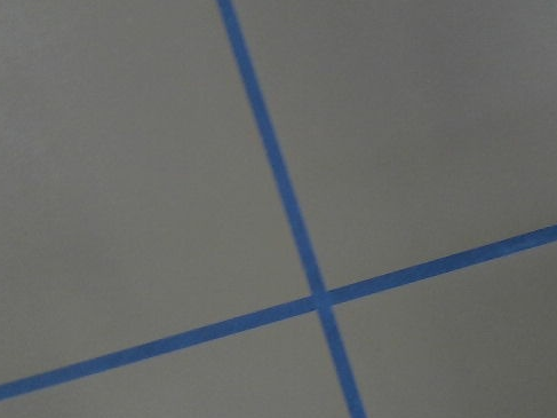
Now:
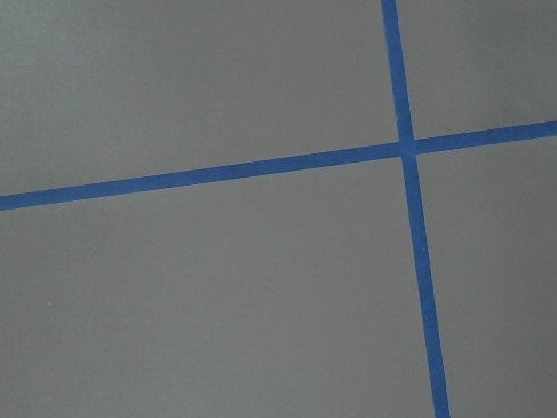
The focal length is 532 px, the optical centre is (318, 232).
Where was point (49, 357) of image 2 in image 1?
out of view
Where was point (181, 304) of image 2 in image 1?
out of view
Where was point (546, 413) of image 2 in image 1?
out of view
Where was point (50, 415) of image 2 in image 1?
out of view
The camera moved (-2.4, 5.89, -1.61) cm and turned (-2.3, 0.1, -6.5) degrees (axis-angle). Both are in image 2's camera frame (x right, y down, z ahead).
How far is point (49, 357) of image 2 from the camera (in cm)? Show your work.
In image 1: out of view, so can't triangulate
Estimated depth: about 36.7 cm
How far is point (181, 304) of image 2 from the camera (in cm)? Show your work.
In image 1: out of view, so can't triangulate
Estimated depth: about 36.2 cm
